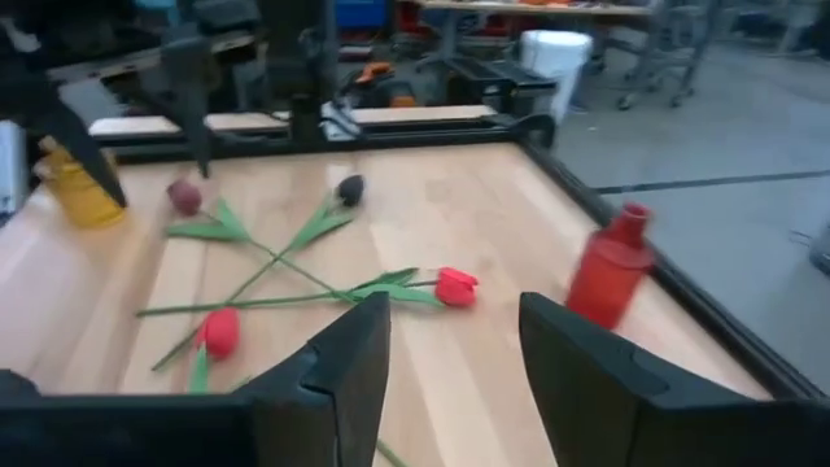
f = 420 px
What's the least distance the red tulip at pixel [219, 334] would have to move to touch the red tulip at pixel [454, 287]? ~18 cm
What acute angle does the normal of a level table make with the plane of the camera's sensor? ~37 deg
